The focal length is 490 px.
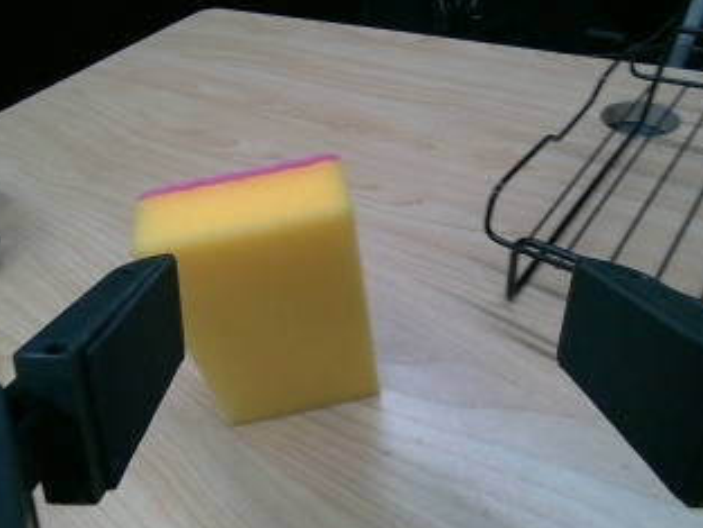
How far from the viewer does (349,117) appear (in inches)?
15.63

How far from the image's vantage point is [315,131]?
1.274ft

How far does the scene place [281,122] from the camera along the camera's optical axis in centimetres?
40.7

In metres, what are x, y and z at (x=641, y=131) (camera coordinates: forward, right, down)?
(0.341, 0.198, -0.091)

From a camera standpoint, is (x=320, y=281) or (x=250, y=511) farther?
(x=250, y=511)

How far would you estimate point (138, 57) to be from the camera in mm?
558

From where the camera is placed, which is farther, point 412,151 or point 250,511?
point 412,151

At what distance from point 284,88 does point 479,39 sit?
1.516m

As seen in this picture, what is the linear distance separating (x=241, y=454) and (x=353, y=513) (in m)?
0.054

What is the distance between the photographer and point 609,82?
1.288ft

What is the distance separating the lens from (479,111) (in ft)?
1.256

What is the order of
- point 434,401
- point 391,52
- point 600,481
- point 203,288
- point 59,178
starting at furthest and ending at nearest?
point 391,52
point 59,178
point 434,401
point 600,481
point 203,288

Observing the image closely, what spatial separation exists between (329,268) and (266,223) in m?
0.026

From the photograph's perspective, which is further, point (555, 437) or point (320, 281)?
point (555, 437)

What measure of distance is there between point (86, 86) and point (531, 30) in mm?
1573

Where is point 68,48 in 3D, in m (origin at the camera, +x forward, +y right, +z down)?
(0.786, -0.470, -0.358)

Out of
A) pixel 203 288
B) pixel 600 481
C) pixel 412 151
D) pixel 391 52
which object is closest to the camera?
pixel 203 288

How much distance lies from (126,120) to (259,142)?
5.98 inches

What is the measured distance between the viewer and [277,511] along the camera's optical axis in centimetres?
19.1

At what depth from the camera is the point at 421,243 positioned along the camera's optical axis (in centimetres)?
28.6

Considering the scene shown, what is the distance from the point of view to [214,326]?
0.554ft

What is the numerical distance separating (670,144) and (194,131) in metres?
0.358

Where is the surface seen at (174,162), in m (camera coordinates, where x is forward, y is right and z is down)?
(0.382, -0.141, -0.080)
